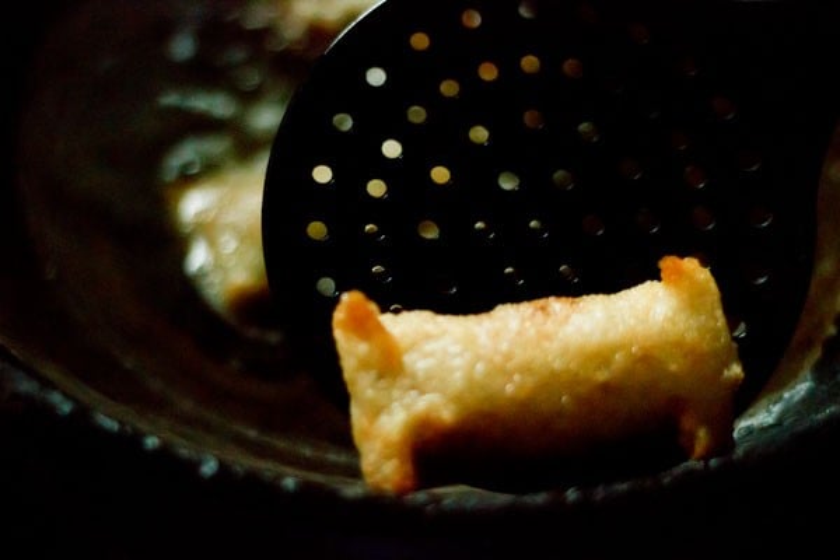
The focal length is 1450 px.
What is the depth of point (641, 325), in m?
0.305
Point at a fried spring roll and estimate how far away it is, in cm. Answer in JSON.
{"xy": [541, 374], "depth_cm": 29.8}
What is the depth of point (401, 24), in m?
0.357
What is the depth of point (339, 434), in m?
0.383
